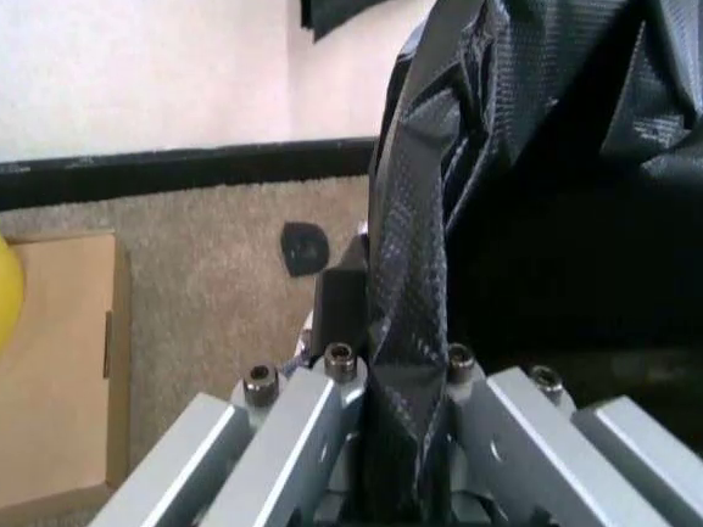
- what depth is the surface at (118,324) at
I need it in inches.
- 14.9 inches
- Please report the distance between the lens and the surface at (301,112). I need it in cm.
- 47.4 centimeters
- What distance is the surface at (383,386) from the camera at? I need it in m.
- 0.089 meters
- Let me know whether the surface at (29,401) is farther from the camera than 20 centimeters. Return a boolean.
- true
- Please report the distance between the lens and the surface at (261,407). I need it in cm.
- 8.9 centimeters
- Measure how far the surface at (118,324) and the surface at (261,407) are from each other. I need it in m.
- 0.357 meters
